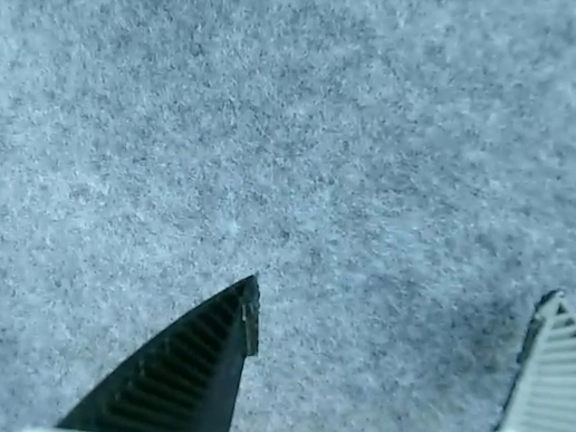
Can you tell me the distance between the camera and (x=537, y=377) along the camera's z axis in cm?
9.2

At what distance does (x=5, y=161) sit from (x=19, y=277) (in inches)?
1.52

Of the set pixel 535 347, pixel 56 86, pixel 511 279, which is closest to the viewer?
pixel 535 347

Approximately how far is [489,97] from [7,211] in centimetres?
15.0

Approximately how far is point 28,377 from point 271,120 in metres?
0.123

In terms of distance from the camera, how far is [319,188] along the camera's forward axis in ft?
0.443

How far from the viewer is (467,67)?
121mm

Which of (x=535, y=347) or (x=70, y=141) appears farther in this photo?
(x=70, y=141)

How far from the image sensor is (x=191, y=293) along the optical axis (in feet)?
0.492

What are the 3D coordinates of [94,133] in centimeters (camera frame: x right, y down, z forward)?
(-5.8, -2.5, 15.2)

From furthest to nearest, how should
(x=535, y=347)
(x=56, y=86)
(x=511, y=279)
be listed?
(x=56, y=86) > (x=511, y=279) > (x=535, y=347)

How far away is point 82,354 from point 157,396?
0.087 meters

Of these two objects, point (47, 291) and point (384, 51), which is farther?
point (47, 291)

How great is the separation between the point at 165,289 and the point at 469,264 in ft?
0.285

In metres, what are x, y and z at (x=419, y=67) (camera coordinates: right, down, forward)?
(0.032, -0.036, 0.124)

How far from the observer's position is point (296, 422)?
14.6cm

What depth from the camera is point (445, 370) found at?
0.132 m

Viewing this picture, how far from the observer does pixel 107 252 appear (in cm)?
15.6

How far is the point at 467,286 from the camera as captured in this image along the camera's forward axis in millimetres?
128

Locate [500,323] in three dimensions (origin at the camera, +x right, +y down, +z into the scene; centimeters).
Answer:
(5.3, 2.7, 12.7)

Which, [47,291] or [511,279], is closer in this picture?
[511,279]

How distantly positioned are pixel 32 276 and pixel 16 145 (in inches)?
1.68

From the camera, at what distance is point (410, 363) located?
0.135 meters
